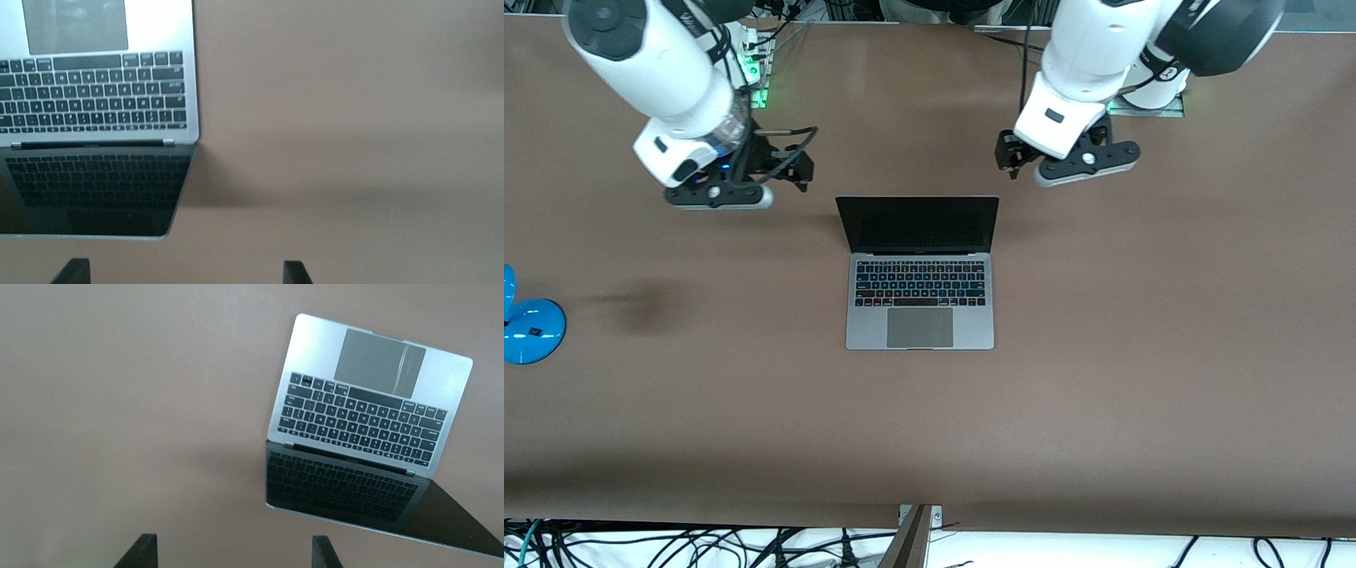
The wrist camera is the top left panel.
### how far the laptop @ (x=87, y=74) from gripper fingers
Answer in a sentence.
The straight-line distance between the gripper tips and the laptop @ (x=87, y=74) is 39.3 cm.

